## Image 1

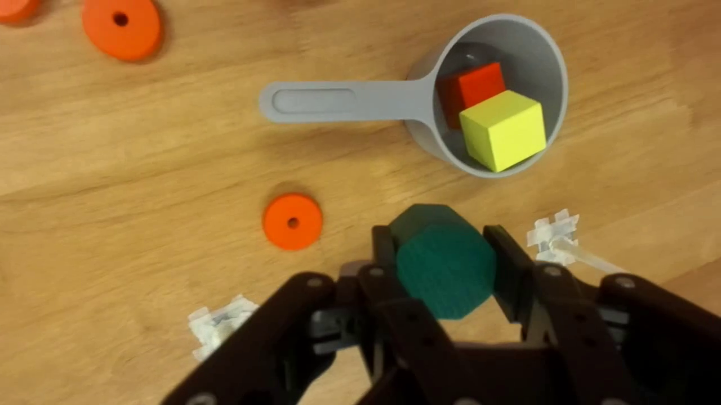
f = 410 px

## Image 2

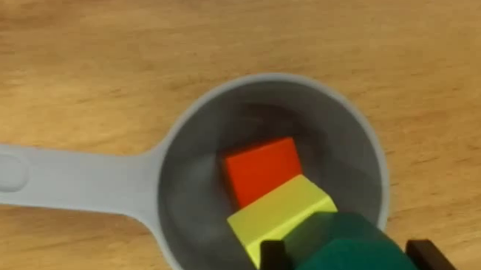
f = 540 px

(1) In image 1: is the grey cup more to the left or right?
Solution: right
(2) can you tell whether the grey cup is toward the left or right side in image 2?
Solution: left
